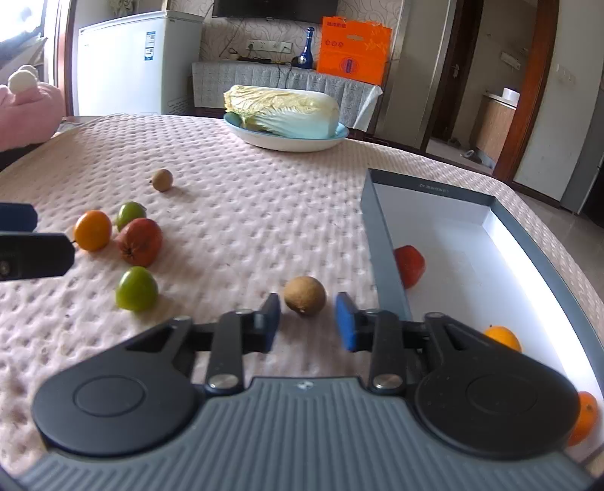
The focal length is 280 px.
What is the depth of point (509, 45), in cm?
217.2
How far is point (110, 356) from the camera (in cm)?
5.4
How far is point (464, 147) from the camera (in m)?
3.05
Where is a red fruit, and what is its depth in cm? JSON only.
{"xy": [139, 239], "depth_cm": 16.8}
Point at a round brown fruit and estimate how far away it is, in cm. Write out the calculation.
Position in the image: (305, 295)
Edges: (304, 276), (304, 315)
Apparent size = 315 − 276 = 39 px
True size ≈ 2.4 cm
Depth = focal length × true size ÷ apparent size = 280 × 2.4 ÷ 39 = 17.2 cm
